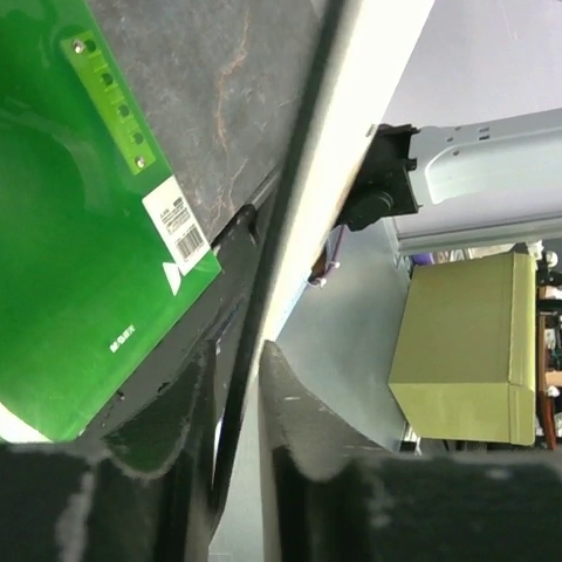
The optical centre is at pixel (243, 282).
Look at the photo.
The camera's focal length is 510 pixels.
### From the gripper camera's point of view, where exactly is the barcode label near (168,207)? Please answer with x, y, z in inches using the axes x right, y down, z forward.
(-2.4, -2.3, 15.8)

